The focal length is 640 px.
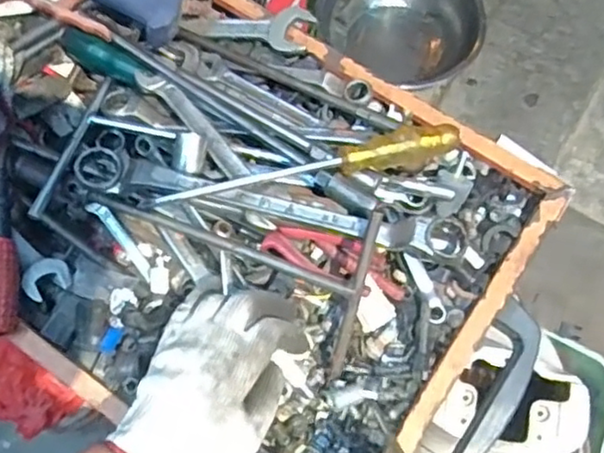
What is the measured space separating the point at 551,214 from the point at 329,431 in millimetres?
244

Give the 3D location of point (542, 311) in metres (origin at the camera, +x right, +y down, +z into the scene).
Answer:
(0.489, 0.173, 1.309)

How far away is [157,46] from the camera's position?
531mm

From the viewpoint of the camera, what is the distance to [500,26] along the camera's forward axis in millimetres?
1559

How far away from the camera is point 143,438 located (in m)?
0.394

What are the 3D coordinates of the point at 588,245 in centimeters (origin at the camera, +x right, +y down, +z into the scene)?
(61.4, 4.2, 138.1)

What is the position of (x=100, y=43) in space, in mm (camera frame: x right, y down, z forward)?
(-168, -153, 526)

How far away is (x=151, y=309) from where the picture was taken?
19.10 inches

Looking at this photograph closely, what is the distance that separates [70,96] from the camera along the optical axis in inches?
22.88

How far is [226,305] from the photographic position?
17.19 inches

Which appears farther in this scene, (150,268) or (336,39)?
(336,39)

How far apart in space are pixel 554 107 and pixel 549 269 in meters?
0.385

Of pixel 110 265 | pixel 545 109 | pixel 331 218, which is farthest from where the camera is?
pixel 545 109

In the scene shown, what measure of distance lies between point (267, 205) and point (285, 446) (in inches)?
6.97

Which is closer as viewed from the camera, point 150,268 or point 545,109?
point 150,268

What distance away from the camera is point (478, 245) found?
510 millimetres

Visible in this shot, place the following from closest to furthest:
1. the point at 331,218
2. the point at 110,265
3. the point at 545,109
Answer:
the point at 331,218 → the point at 110,265 → the point at 545,109

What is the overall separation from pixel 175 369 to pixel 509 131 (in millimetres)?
1201

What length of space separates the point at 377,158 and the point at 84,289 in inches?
9.95

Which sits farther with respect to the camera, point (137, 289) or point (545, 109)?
point (545, 109)

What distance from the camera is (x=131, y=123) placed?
0.532 metres

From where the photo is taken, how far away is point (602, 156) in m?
1.413

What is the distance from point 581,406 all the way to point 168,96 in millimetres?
631
